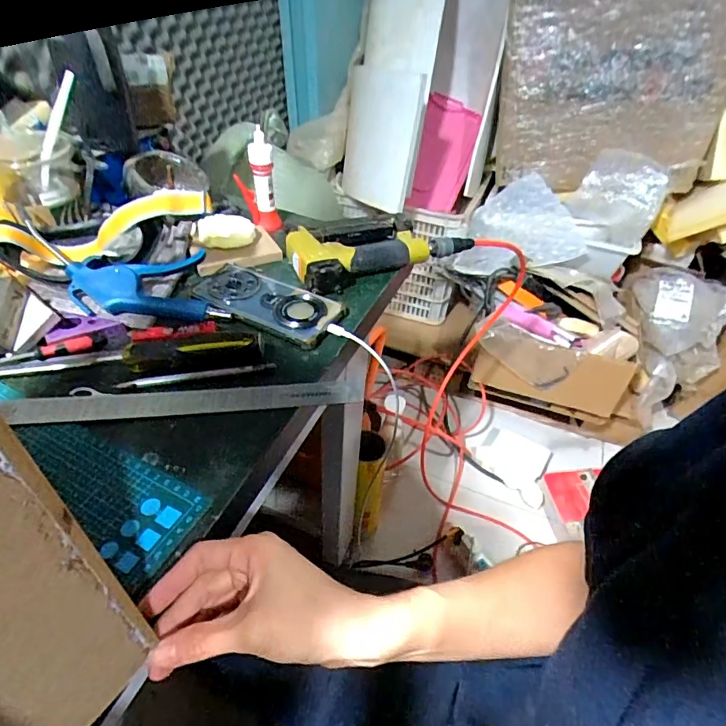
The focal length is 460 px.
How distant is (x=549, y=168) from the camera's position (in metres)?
1.224

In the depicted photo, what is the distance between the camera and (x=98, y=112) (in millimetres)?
575

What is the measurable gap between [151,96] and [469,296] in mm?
885

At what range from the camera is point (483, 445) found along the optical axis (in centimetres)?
133.5

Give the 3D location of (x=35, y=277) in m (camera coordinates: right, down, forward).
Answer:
(-0.354, -0.092, 0.501)

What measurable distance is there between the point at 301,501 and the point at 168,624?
694 millimetres

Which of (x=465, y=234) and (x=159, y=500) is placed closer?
(x=159, y=500)

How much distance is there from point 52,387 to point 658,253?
4.810ft

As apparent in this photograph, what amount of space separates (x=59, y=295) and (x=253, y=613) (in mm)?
415

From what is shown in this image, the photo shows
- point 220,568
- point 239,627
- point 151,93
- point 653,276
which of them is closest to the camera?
point 239,627

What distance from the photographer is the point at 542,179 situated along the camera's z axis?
1230 mm

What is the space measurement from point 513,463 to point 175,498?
1.114 m

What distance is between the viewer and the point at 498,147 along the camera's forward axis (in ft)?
4.091

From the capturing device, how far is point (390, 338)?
4.650 feet

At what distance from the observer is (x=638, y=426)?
1.327 m

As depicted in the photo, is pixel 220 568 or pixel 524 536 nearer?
pixel 220 568

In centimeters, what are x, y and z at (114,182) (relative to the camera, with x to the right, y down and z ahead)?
(-35.2, -25.6, 65.8)

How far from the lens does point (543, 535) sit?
1147mm

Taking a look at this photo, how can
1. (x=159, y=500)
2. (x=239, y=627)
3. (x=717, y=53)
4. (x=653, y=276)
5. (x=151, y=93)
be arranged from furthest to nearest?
(x=653, y=276), (x=717, y=53), (x=151, y=93), (x=159, y=500), (x=239, y=627)

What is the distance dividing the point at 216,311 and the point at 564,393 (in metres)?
0.950

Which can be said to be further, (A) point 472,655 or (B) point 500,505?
(B) point 500,505

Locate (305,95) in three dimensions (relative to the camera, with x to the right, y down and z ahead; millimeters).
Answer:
(-162, -760, 1319)

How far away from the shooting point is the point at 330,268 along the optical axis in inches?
20.86
